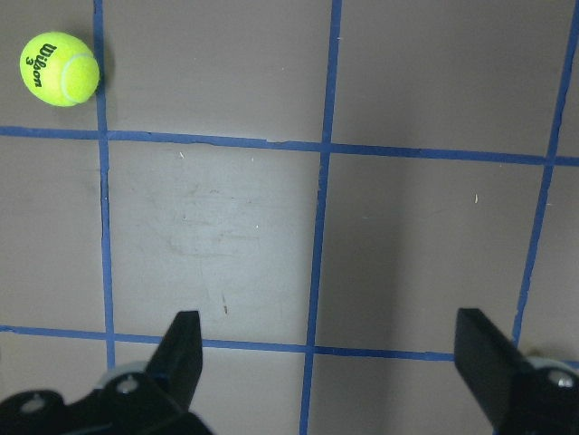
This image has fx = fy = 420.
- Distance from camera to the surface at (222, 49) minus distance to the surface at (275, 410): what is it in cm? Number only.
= -9.0
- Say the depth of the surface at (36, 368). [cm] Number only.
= 51.1
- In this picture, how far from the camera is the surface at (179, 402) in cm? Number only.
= 11.2
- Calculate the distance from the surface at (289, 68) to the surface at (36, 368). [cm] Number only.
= 46.1
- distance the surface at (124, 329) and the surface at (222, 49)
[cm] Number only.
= 33.5
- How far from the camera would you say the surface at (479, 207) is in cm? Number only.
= 46.0
